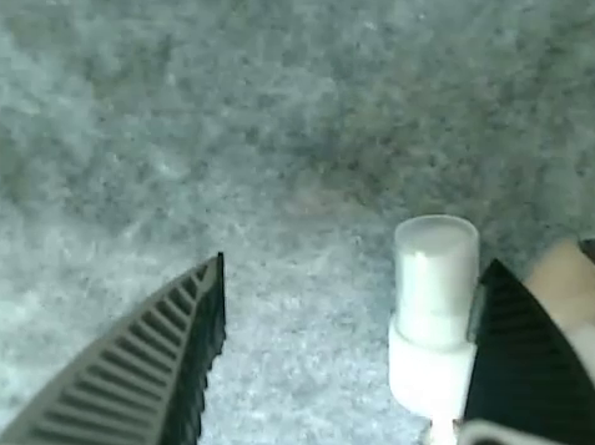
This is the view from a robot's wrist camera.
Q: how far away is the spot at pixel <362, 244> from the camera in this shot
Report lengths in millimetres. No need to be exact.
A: The spot at pixel <362, 244> sits about 131 millimeters away.
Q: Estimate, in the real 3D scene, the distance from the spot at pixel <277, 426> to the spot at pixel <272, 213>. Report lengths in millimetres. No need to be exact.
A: Roughly 64 millimeters.
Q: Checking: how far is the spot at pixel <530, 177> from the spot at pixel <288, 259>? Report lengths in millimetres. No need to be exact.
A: Best guess: 58 millimeters.
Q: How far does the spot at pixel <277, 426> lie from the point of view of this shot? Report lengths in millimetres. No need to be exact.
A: 154 millimeters, roughly.
